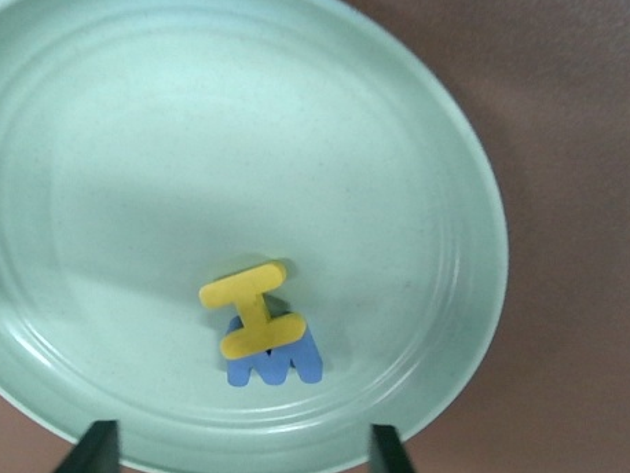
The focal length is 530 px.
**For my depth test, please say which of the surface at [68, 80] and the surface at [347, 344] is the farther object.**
The surface at [347, 344], by depth.

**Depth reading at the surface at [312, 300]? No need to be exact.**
Its depth is about 20cm.

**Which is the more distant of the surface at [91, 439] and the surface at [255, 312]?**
The surface at [255, 312] is further.

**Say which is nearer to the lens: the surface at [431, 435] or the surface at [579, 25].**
Going with the surface at [579, 25].

